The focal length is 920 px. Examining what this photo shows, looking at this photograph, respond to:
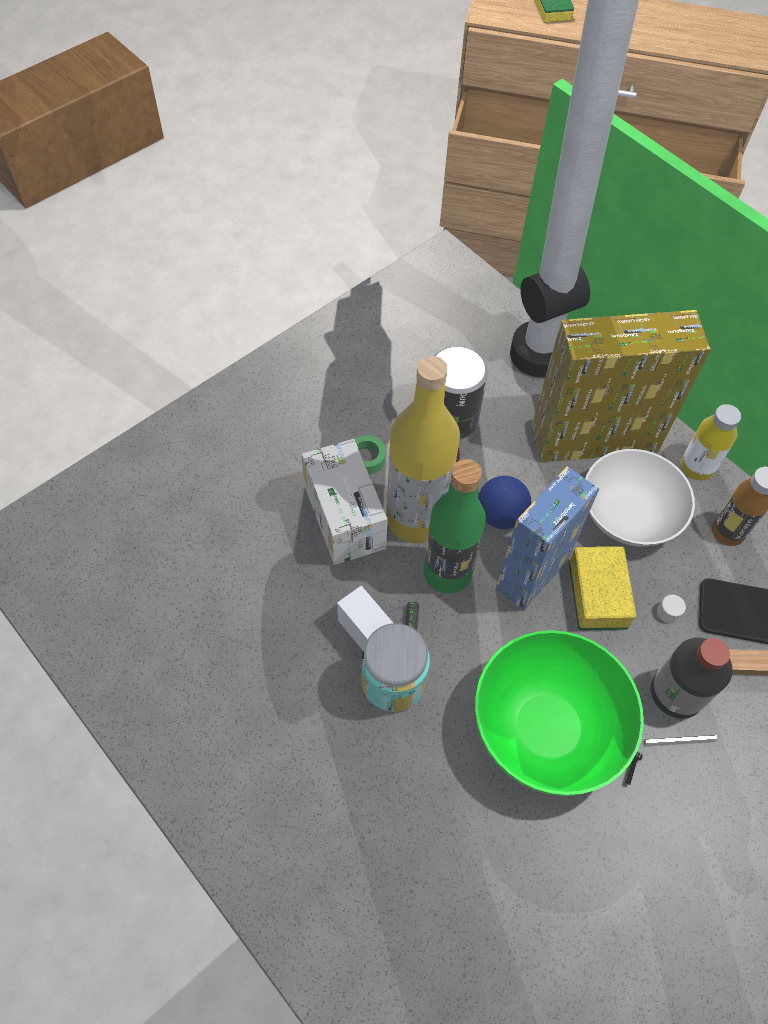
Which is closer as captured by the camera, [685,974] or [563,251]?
[685,974]

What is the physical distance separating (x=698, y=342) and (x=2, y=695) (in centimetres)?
151.2

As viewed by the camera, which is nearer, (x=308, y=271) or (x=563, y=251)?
(x=563, y=251)

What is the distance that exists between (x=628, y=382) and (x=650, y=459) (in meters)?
0.137

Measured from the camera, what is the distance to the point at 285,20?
9.847ft

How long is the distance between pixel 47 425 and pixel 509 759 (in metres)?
1.594

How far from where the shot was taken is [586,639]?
1.025 metres

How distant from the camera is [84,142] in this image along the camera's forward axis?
2.533 m

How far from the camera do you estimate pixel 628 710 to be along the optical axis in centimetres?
101.1

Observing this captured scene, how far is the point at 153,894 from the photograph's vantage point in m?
1.700

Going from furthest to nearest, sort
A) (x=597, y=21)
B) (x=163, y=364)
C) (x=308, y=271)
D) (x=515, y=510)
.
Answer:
1. (x=308, y=271)
2. (x=163, y=364)
3. (x=515, y=510)
4. (x=597, y=21)

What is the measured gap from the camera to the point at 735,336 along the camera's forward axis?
4.536 ft

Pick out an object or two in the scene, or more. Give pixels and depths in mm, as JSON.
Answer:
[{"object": "jar", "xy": [394, 667], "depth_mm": 974}, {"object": "ball", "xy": [504, 501], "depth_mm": 1114}]

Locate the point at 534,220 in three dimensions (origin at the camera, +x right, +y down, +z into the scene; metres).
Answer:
(0.258, -0.499, 1.583)

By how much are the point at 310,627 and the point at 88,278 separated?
1.684 meters

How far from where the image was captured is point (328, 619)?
1.101 m

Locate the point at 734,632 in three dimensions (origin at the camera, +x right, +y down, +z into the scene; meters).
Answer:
(0.415, 0.143, 1.096)

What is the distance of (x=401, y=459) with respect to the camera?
1.004 meters
